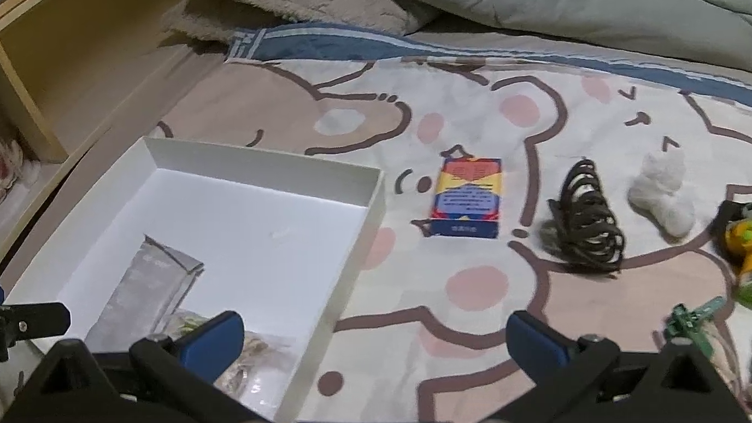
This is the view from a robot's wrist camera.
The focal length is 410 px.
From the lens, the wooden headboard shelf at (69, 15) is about 63cm away.
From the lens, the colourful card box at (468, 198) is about 35cm away.
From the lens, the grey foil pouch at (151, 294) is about 31cm away.
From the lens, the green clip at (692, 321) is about 22cm away.
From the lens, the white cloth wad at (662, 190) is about 30cm away.
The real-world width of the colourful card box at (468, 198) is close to 6cm.
